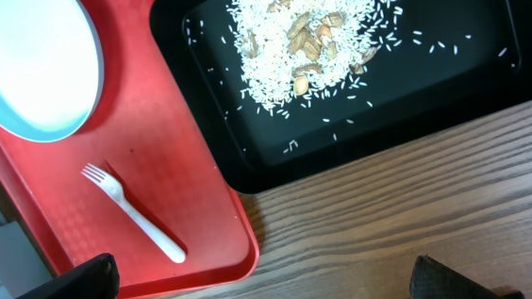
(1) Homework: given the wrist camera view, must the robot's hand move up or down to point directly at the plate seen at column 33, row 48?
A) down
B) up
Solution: B)
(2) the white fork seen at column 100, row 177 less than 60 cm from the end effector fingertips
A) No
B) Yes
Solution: B)
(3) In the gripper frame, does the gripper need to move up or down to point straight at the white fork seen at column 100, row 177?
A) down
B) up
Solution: A)
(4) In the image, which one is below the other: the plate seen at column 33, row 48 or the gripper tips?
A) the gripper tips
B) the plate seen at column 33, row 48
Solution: A)
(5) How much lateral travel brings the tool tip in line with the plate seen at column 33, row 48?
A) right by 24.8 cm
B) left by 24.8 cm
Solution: B)
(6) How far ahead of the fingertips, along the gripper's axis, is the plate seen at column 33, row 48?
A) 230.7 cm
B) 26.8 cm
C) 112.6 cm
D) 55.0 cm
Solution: B)
